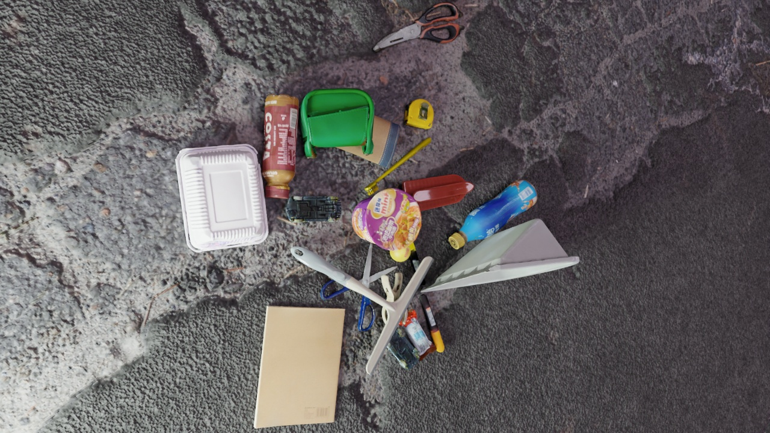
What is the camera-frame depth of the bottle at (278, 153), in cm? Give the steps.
Edge pixels: (282, 95), (277, 198)
Actual span across the line of sight: about 17.8 cm
Apparent span = sqrt((282 - 277)^2 + (198 - 95)^2) = 103 px
Focal length: about 550 px
Depth = focal length * actual span / apparent span = 550 * 17.8 / 103 = 95.0 cm
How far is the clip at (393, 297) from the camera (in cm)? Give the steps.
Edge pixels: (385, 275), (386, 323)
Actual span across the line of sight: about 9.3 cm
Apparent span = sqrt((386 - 385)^2 + (323 - 275)^2) = 48 px
Depth = focal length * actual span / apparent span = 550 * 9.3 / 48 = 106.6 cm
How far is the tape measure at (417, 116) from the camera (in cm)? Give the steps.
Edge pixels: (419, 98), (419, 128)
Actual span across the line of sight: about 5.9 cm
Apparent span = 128 - 98 = 30 px
Depth = focal length * actual span / apparent span = 550 * 5.9 / 30 = 108.2 cm
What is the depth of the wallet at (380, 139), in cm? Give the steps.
Edge pixels: (337, 147), (387, 168)
Actual span across the line of sight: about 10.1 cm
Apparent span = sqrt((387 - 337)^2 + (168 - 147)^2) = 54 px
Depth = focal length * actual span / apparent span = 550 * 10.1 / 54 = 102.9 cm
